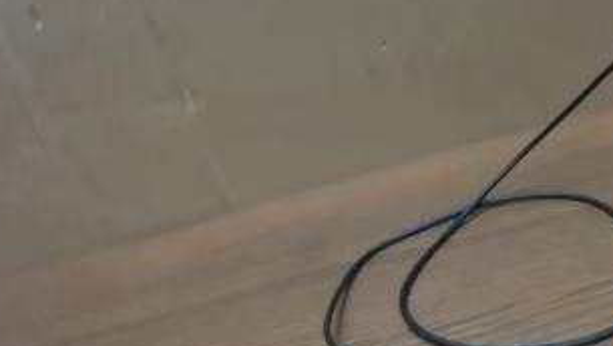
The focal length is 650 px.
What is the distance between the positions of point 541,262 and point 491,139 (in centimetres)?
21.3

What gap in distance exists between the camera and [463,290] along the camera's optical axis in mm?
422

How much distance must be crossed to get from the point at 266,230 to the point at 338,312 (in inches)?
6.72

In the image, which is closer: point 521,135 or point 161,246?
point 521,135

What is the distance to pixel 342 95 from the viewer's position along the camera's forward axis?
0.614m

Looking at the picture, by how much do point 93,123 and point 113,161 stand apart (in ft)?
0.135

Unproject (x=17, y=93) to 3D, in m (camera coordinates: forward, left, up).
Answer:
(0.637, 0.265, 0.073)

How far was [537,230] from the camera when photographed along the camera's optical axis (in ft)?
1.489

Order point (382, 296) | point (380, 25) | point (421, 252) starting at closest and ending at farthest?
1. point (382, 296)
2. point (421, 252)
3. point (380, 25)

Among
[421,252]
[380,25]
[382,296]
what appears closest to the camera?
[382,296]

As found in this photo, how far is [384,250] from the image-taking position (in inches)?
19.70

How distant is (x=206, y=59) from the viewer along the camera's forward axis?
2.004 ft

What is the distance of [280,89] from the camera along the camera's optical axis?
2.022ft

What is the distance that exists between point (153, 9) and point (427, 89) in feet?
0.838

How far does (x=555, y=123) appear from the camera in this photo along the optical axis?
0.566 m

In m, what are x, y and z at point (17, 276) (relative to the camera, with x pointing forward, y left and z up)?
(0.702, 0.294, -0.107)

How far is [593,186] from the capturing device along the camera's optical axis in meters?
0.480

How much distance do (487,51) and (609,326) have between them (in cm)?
31.2

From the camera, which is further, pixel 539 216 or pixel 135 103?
pixel 135 103

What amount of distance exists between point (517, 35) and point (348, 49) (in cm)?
15.4

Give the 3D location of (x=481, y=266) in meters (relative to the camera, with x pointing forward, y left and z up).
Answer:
(0.438, -0.121, -0.064)

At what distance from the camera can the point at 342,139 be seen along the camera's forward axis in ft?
2.072

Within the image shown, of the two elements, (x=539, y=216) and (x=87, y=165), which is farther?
(x=87, y=165)
